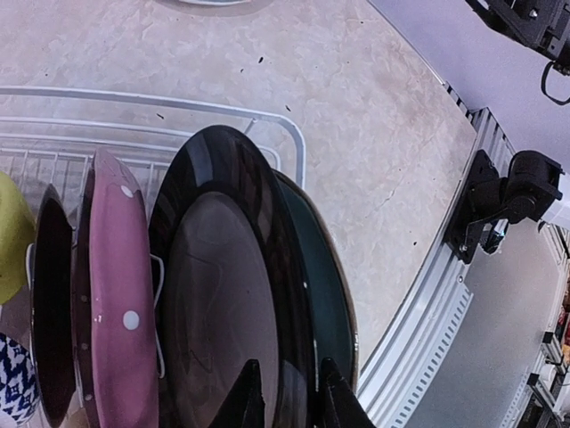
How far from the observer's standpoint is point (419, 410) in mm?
364

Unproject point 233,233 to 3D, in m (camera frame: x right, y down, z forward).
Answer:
(-0.025, 0.009, 0.149)

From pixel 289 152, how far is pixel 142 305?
0.254 metres

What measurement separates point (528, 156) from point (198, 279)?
1.398ft

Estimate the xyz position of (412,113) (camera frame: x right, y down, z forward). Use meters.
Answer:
(0.182, -0.145, 0.412)

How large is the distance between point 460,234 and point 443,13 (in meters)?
0.369

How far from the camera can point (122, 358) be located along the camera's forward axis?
0.086m

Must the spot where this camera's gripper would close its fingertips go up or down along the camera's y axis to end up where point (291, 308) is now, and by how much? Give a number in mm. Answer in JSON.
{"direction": "up", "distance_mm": 22}

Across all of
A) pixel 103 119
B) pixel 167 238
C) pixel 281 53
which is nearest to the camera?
pixel 167 238

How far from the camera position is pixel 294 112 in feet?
1.099

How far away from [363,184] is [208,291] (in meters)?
0.243

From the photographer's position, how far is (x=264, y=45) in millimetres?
329

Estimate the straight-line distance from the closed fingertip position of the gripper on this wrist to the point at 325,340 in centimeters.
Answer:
1.6

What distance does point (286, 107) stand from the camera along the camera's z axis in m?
0.332

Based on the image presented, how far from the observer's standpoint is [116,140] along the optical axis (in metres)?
0.258

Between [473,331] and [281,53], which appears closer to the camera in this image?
[281,53]

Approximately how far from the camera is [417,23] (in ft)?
1.498

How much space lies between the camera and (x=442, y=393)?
1.262 feet

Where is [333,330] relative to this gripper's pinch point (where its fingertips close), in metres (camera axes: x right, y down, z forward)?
(0.014, -0.012, 0.005)

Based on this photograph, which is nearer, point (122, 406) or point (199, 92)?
point (122, 406)

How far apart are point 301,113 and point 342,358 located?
290 mm

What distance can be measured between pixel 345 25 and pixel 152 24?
258 mm

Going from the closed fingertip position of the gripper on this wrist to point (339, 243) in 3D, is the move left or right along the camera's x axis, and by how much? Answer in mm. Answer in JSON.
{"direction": "right", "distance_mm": 57}

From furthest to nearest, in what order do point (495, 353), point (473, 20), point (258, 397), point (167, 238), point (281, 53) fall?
1. point (495, 353)
2. point (473, 20)
3. point (281, 53)
4. point (167, 238)
5. point (258, 397)

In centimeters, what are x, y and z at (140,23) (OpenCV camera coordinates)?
(-15.9, -20.7, 27.4)

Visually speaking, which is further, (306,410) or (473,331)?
(473,331)

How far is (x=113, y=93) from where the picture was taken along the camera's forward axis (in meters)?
0.257
